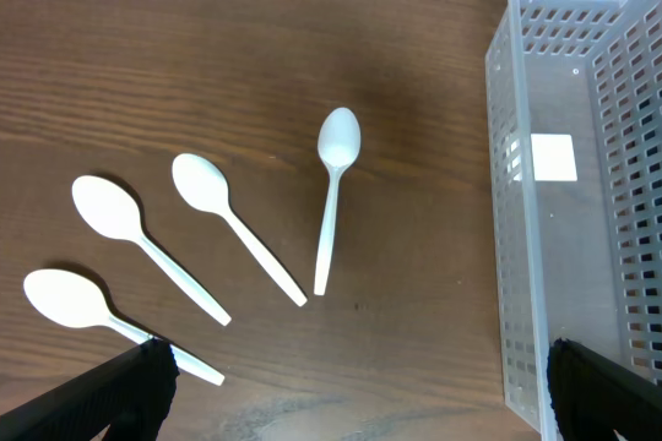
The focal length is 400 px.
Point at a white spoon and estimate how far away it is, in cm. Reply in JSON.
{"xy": [104, 203], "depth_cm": 32.5}
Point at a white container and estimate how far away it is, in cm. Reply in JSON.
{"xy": [612, 262], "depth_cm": 34.5}
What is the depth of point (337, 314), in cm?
32.4
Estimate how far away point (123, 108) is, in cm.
35.2
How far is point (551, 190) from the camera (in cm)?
35.6
